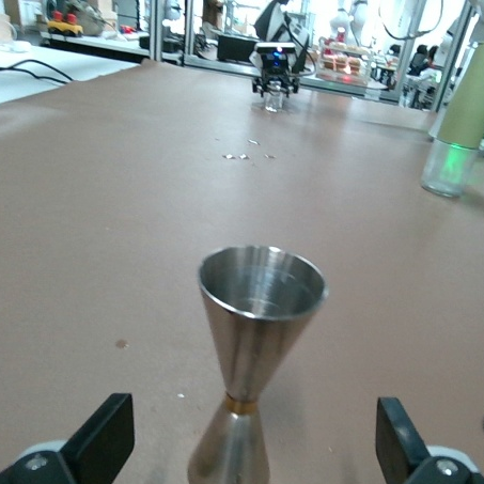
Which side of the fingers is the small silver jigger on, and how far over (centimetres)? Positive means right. 0.3
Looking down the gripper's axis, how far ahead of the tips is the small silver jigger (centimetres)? 1.0
